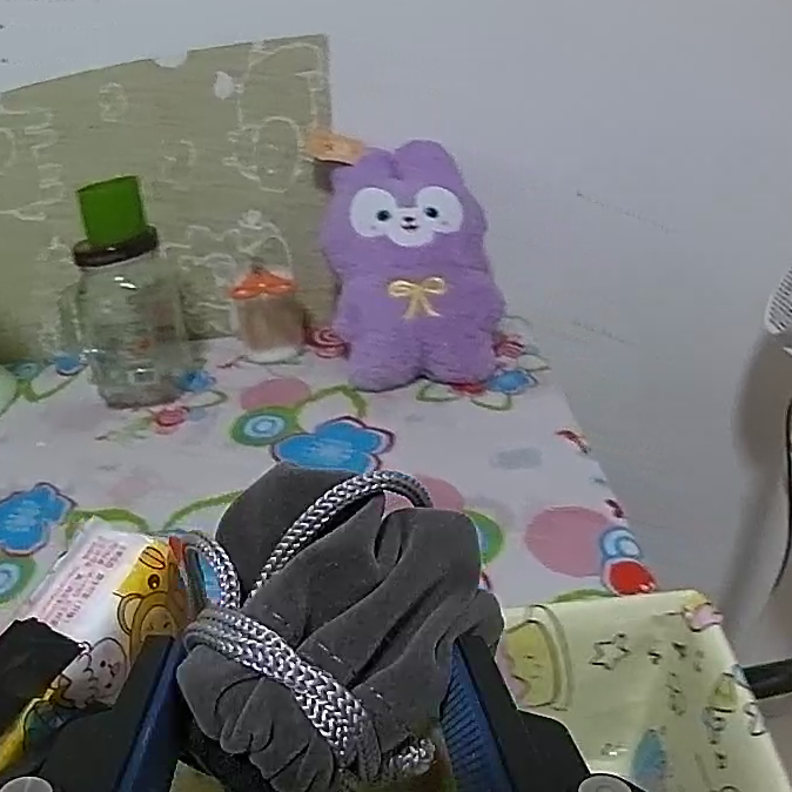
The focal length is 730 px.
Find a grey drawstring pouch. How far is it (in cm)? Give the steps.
Position in the image: (315, 672)
Opposite edges: (186, 632), (449, 660)
Size in pixels = √((449 − 186)² + (660 − 632)²) = 264 px
Real size ≈ 4.3 cm
Depth = focal length × real size ÷ size in pixels = 730 × 4.3 ÷ 264 = 11.9 cm
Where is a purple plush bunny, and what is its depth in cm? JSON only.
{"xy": [420, 301], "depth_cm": 55.2}
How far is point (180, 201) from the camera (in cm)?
65.4
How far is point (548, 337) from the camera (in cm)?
71.5
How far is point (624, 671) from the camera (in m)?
0.230
